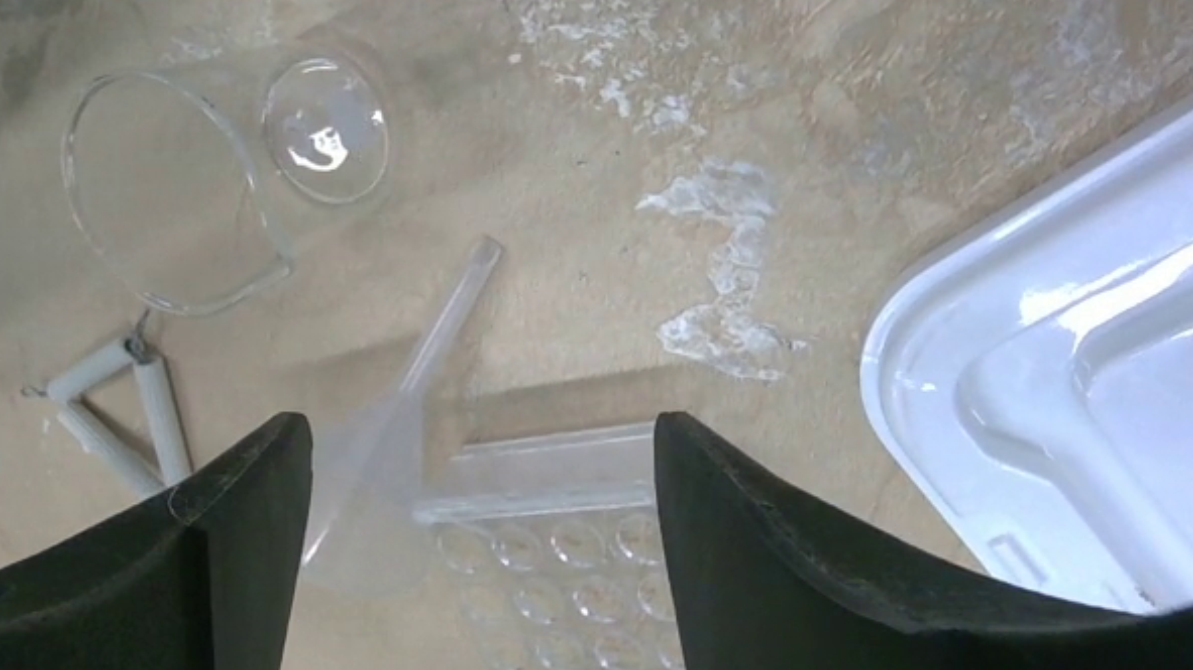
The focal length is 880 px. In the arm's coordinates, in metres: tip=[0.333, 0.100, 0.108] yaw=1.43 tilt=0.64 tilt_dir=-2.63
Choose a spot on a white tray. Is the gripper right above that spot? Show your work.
White tray: at (1095, 360)
Spot straight below the gripper: (638, 264)
Offset right in the picture ≈ 0.104 m
Offset up in the picture ≈ -0.004 m
Picture right, in the arm's axes = (cos(yaw), sin(yaw)) = (cos(1.43), sin(1.43)) = (0.140, 0.990)
Picture up, in the arm's axes = (-sin(yaw), cos(yaw)) = (-0.990, 0.140)
Move = offset right · picture right + offset up · picture up = 0.104 · (0.140, 0.990) + (-0.004) · (-0.990, 0.140) = (0.019, 0.102) m
New position = tip + move = (0.333, 0.100) + (0.019, 0.102) = (0.352, 0.202) m
Distance to move = √(0.019² + 0.102²) = 0.104 m
Lined up (within 0.02 m)? 0.104 ≥ 0.02, so no
